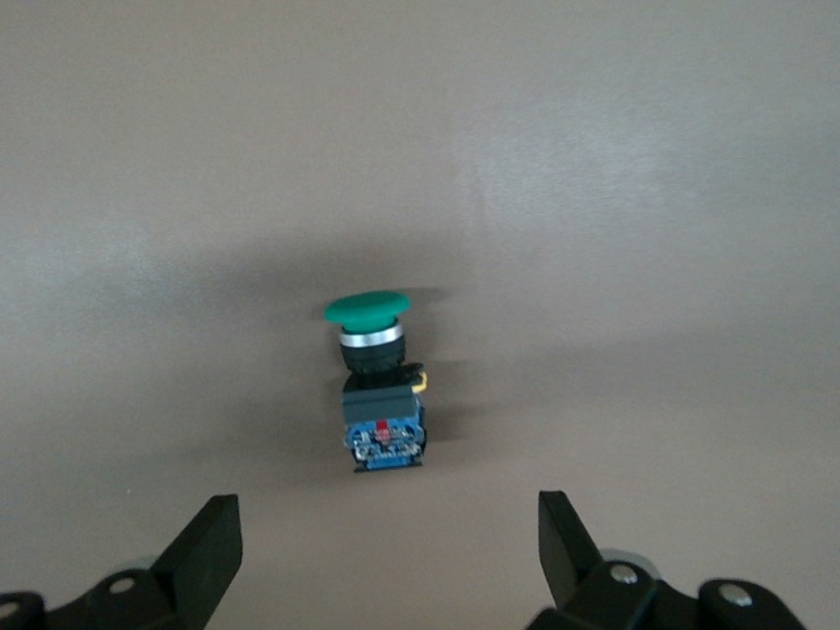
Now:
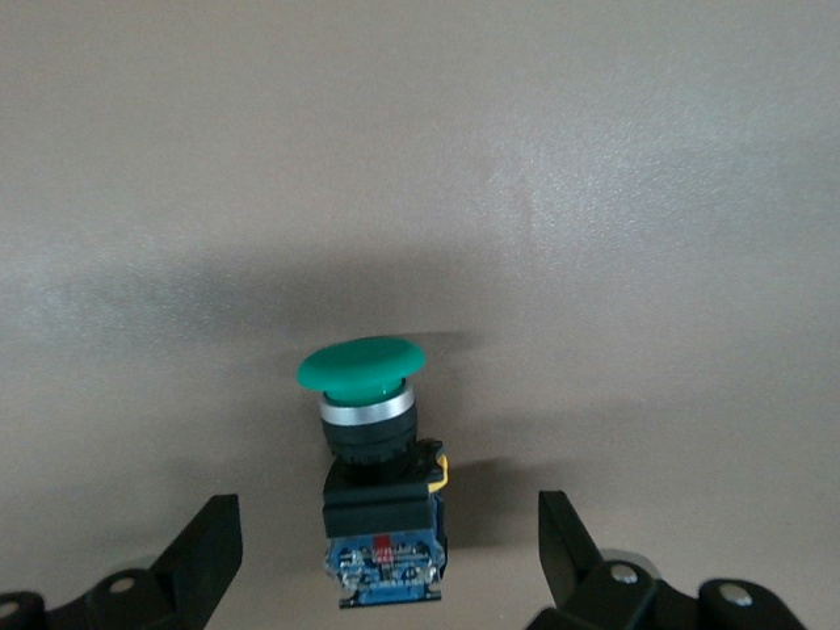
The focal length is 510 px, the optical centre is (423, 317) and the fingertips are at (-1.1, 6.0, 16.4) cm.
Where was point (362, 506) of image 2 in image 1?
[368, 402]
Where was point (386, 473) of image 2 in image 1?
[384, 379]
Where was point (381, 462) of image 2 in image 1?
[381, 372]
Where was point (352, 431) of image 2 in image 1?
[361, 350]
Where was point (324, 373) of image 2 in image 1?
[343, 311]
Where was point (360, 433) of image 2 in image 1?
[366, 352]
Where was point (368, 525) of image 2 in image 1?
[372, 414]
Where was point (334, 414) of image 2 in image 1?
[348, 339]
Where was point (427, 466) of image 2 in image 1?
[411, 377]
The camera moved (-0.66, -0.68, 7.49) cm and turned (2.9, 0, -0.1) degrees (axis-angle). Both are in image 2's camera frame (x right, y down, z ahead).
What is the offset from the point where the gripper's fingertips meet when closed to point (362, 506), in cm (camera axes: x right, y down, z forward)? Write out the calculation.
In image 1: (368, 402)
Lens distortion: small
Without the rotation = (368, 402) rotated by (-2.9, 0, 0.1) degrees = (367, 429)
Disparity in y = 429 - 506 = -77 px
Pixels from centre = 429 - 317 = 112 px
Depth = (focal length * move down - pixels from centre * move ahead) / disparity = (510 * (-0.68) - 112 * 7.49) / (-77) = (-346.8 - 838.88) / (-77) = -1185.68 / (-77) = 15.4 cm
Right of the camera = (x - centre x) * depth / focal length = (362 - 423) * 15.4 / 510 = -1.8 cm
Down from the camera = (y - centre y) * depth / focal length = (506 - 317) * 15.4 / 510 = 5.7 cm
From the fingertips = (right, down, depth) - fingertips = (-1.8, 5.7, 15.4) - (-1.1, 6.0, 16.4) = (-0.7, -0.3, -1.0) cm
Is that point where the fingertips would close? yes
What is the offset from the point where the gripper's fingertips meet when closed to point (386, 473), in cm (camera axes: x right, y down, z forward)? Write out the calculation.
In image 1: (384, 379)
Lens distortion: small
Without the rotation = (384, 379) rotated by (-2.9, 0, 0.1) degrees = (384, 405)
Disparity in y = 405 - 473 = -68 px
Pixels from centre = 405 - 317 = 88 px
Depth = (focal length * move down - pixels from centre * move ahead) / disparity = (510 * (-0.68) - 88 * 7.49) / (-68) = (-346.8 - 659.12) / (-68) = -1005.92 / (-68) = 14.8 cm
Right of the camera = (x - centre x) * depth / focal length = (386 - 423) * 14.8 / 510 = -1.1 cm
Down from the camera = (y - centre y) * depth / focal length = (473 - 317) * 14.8 / 510 = 4.5 cm
From the fingertips = (right, down, depth) - fingertips = (-1.1, 4.5, 14.8) - (-1.1, 6.0, 16.4) = (0.0, -1.5, -1.6) cm
Is that point where the fingertips would close? maybe
